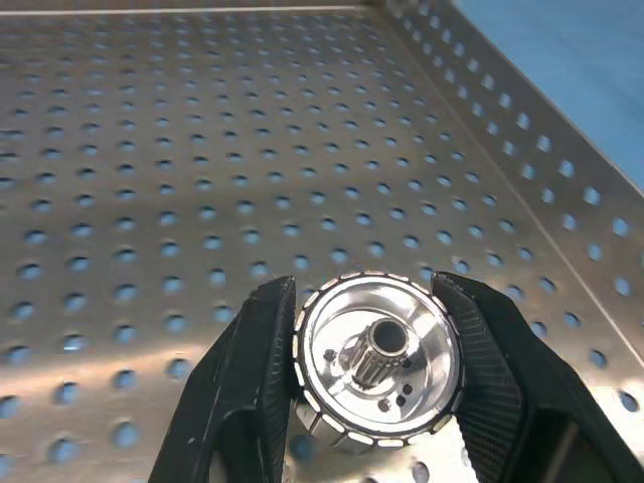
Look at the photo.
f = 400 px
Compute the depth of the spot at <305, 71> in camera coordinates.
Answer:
23.3 centimeters
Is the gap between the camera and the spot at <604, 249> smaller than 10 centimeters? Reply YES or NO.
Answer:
NO
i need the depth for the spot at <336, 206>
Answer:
17.8 centimeters
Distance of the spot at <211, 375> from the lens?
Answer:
6.5 centimeters
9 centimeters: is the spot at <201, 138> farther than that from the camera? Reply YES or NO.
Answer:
YES
